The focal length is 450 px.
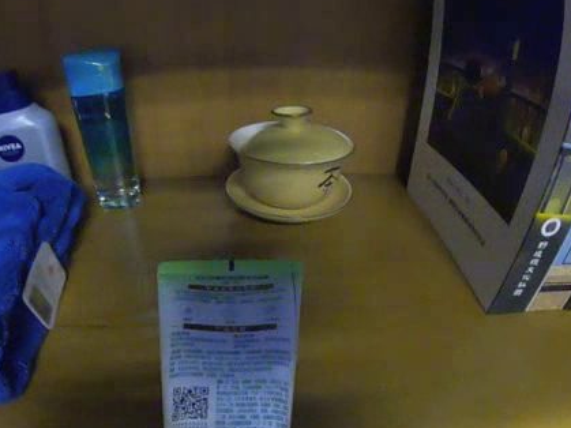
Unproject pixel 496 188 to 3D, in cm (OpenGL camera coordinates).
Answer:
(12.8, 2.4, -25.3)

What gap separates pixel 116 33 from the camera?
31.5 cm

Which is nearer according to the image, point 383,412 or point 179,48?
point 383,412

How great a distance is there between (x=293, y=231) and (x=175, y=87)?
0.167 metres

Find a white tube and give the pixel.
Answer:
(228, 404)

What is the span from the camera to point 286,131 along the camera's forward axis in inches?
12.69

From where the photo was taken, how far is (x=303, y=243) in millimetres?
318

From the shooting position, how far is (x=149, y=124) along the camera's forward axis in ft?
1.204

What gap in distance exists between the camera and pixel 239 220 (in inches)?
13.41

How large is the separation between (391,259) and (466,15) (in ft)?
0.671

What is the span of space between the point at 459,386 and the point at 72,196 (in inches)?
11.59

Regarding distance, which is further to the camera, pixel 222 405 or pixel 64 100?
pixel 64 100

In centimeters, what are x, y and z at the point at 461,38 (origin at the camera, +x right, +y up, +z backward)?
(12.0, 14.3, -26.7)

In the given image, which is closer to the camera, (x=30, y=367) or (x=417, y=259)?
(x=30, y=367)

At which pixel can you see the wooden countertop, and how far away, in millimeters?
(431,417), 193 millimeters

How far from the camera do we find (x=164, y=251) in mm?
302

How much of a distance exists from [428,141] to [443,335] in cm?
17.9

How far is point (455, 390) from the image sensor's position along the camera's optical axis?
209 mm

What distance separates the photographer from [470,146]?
0.279m
